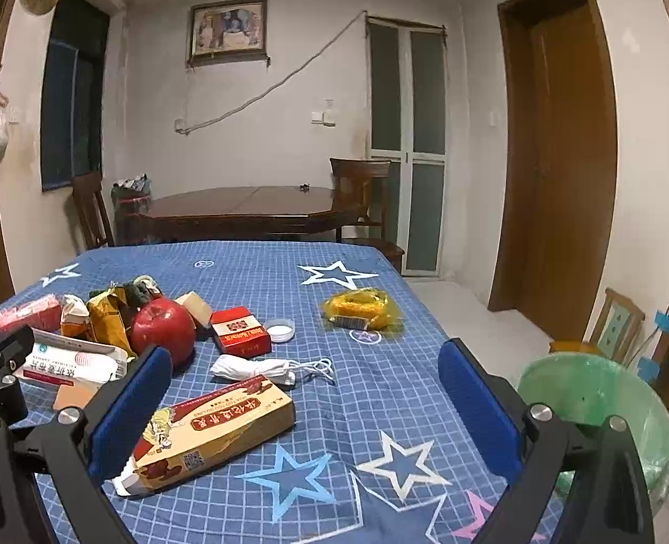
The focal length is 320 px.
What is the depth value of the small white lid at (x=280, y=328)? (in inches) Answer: 16.7 inches.
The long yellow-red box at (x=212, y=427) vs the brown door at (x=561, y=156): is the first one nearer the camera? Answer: Yes.
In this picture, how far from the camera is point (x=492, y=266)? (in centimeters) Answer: 201.4 centimeters.
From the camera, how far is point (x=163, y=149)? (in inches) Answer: 80.0 inches.
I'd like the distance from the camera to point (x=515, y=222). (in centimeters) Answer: 180.7 centimeters.
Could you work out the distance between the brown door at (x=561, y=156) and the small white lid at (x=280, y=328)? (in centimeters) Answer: 188.1 centimeters.
